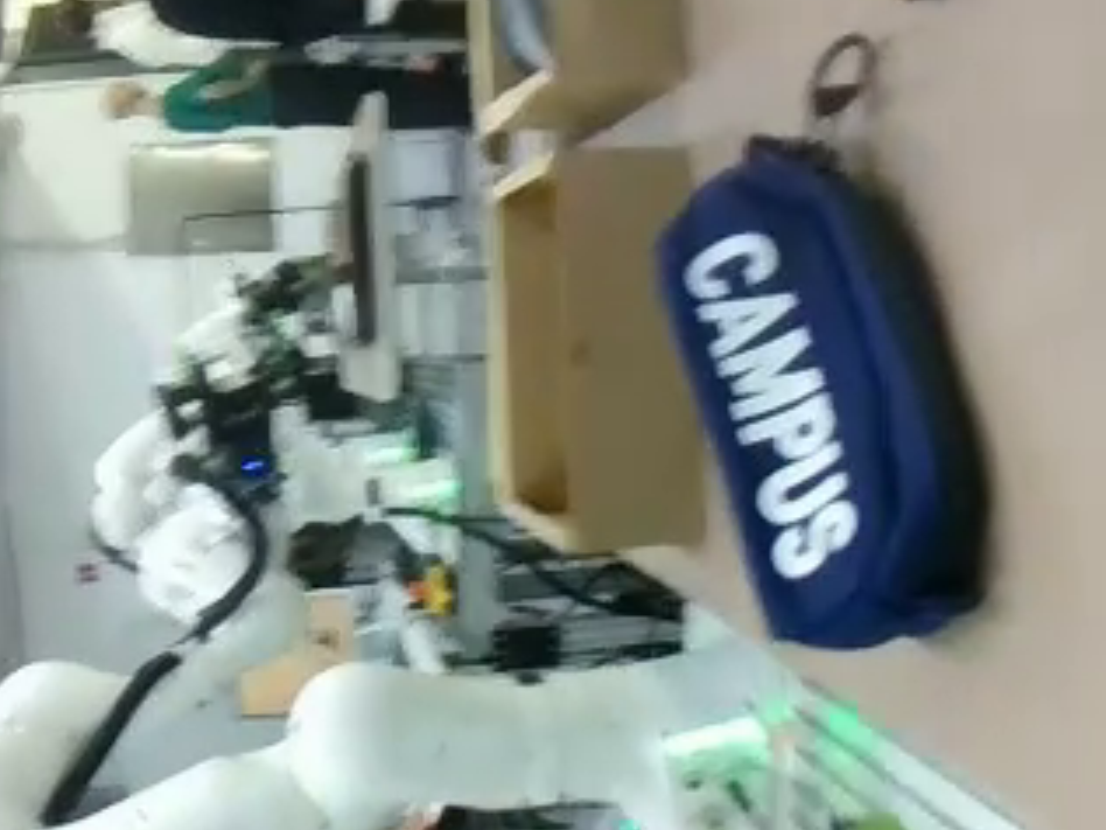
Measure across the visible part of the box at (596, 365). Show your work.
Physical size ~ 23.5 cm
Edge pixels: (596, 152), (596, 551)
Size in pixels = 551 - 152 = 399 px
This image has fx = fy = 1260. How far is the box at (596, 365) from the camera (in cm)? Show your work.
Distance = focal length * physical size / size in pixels = 1260 * 23.5 / 399 = 74.2 cm
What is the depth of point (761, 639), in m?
0.670
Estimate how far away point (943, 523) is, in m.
0.424
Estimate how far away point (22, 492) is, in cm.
613.7
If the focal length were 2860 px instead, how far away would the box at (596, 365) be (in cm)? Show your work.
Distance = focal length * physical size / size in pixels = 2860 * 23.5 / 399 = 168.4 cm
